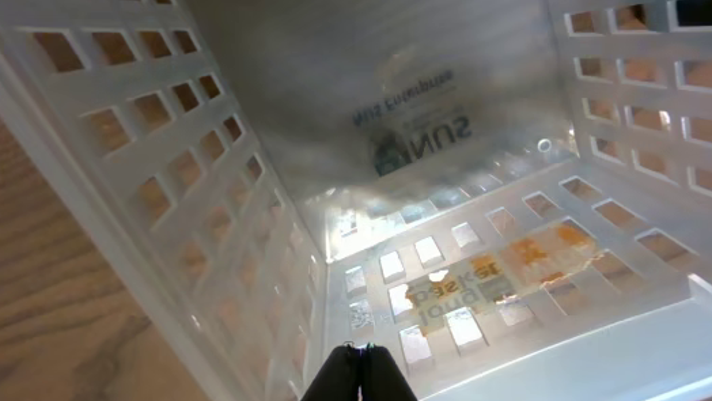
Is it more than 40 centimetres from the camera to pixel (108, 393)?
no
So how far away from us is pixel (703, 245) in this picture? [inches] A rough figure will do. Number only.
4
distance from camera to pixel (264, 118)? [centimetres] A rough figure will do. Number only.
15
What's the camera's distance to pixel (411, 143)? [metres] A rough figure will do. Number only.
0.15
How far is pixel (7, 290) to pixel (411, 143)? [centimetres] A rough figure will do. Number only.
16
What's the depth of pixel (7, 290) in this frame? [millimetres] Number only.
164
